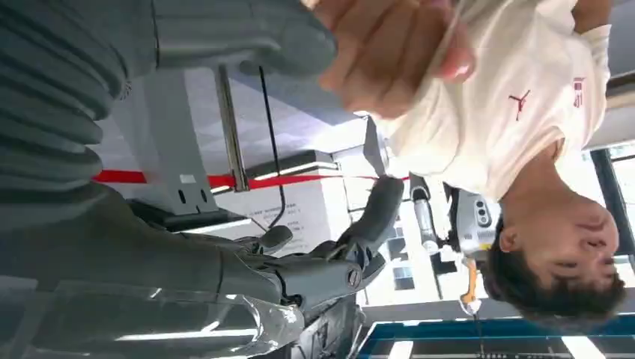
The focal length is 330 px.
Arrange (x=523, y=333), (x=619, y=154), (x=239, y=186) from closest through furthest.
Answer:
(x=239, y=186), (x=523, y=333), (x=619, y=154)

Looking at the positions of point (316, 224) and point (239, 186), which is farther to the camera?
point (316, 224)

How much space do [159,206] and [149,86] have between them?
41.0cm

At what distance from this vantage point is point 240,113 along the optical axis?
10.311 ft

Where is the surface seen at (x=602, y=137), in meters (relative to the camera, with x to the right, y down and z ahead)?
(1.900, -0.293, 2.143)

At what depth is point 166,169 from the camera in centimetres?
103.3

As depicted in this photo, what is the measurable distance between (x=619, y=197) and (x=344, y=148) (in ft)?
12.608

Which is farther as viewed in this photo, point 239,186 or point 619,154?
point 619,154

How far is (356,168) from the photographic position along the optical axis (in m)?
5.898

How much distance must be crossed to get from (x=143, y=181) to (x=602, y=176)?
17.719ft

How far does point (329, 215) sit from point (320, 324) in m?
2.662

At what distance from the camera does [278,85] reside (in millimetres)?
2606

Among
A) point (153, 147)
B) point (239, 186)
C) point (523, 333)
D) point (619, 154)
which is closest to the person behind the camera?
point (153, 147)

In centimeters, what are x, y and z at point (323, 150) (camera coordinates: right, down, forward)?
(8.6, -52.6, 549.2)

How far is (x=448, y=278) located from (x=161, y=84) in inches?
208.31

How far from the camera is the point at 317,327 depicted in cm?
265.7

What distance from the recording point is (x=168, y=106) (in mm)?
1140

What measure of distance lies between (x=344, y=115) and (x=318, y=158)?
167.4cm

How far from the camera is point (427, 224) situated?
171.6cm

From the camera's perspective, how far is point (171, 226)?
95.0 cm

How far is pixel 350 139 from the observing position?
5092 mm

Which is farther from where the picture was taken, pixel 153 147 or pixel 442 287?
pixel 442 287

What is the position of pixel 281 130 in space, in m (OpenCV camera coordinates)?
(-0.435, -0.618, 3.909)
